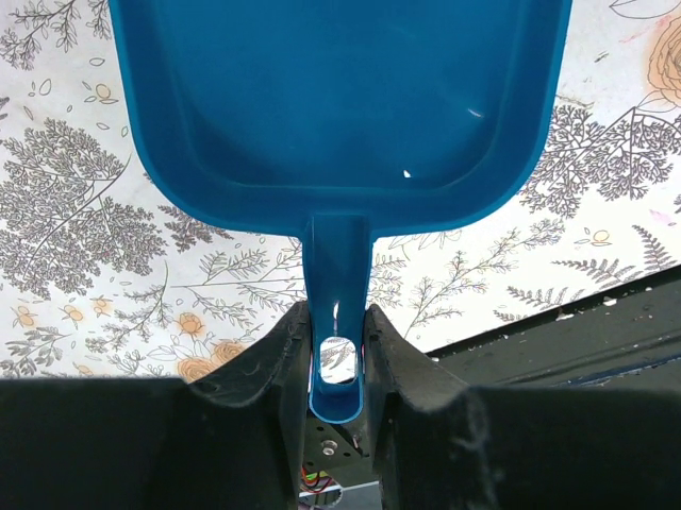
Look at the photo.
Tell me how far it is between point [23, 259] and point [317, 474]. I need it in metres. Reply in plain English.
The direct distance between point [23, 259] and point [317, 474] works out to 0.304 m.

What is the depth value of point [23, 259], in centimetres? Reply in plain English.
Along the camera's viewing axis, point [23, 259] is 28.7 cm out.

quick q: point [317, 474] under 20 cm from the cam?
no

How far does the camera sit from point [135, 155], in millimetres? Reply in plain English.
Measured from the camera, point [135, 155] is 231 mm away.

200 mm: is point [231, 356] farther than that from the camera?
yes

